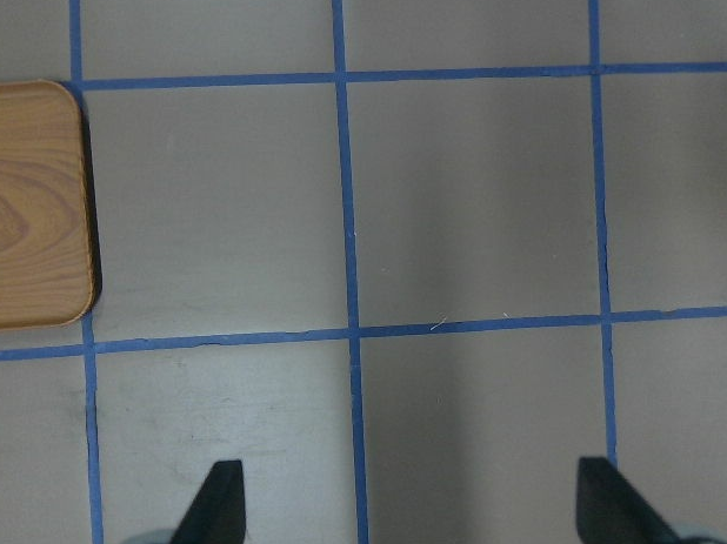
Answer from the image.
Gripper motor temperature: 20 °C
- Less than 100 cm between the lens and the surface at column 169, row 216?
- yep
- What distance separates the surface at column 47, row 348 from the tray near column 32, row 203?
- 13.2 cm or so.
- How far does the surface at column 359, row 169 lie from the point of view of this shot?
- It's about 51.1 cm away.
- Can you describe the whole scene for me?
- The camera looks down on a flat grey surface divided into large squares by blue lines. A brown wood-grain item with rounded corners is partly in view on the left. Two dark gripper fingers show at the bottom, and most of the surface is empty.
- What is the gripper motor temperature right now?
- 20 °C
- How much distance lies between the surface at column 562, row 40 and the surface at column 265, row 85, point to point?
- 28.7 cm
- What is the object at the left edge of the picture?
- It is a brown, wood-grain board or tray with rounded corners.
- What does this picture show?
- It shows a mostly empty grey surface marked with a blue grid, seen from above a gripper, with part of a brown wood-grain item at one side.
